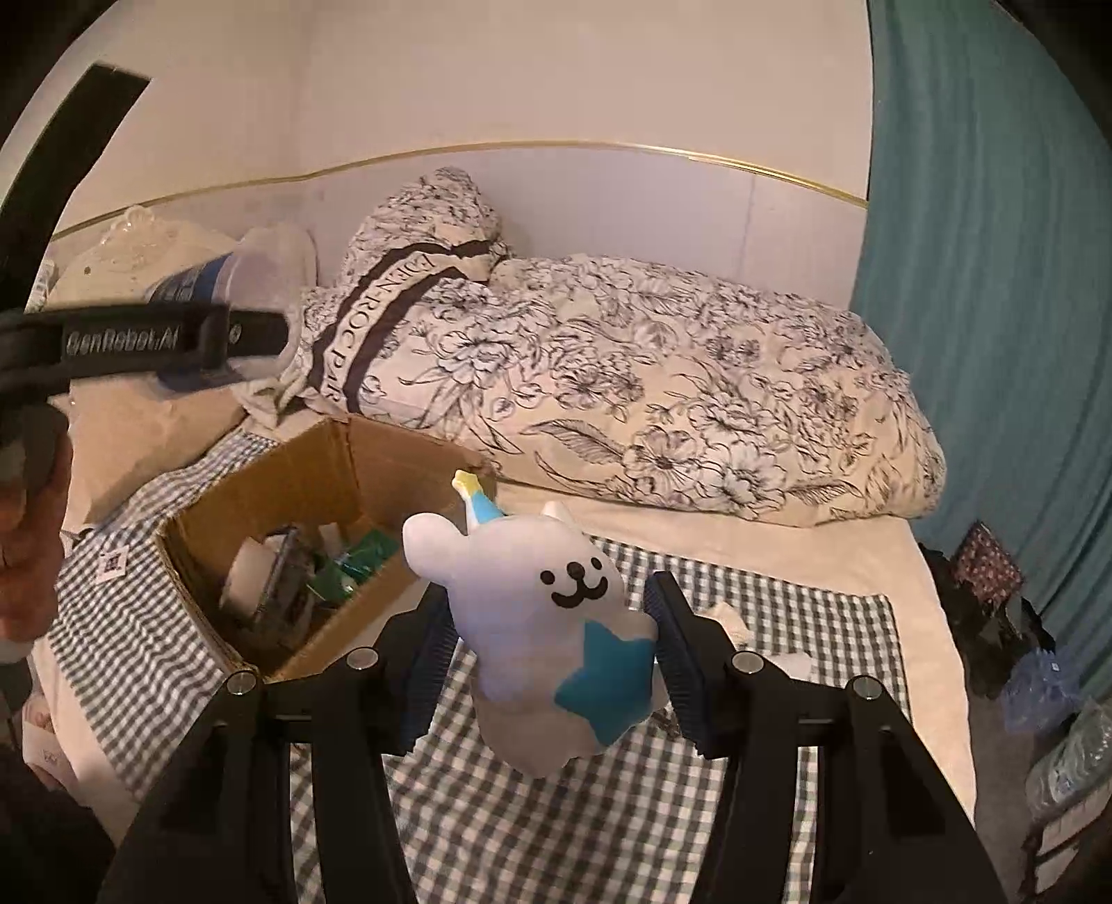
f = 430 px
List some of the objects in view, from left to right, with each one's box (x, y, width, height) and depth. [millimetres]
1. brown cardboard box: [158, 418, 338, 263]; 489 mm
2. white tape roll: [220, 538, 58, 86]; 300 mm
3. floral pillow: [283, 168, 226, 244]; 777 mm
4. floral blanket: [303, 218, 642, 308]; 571 mm

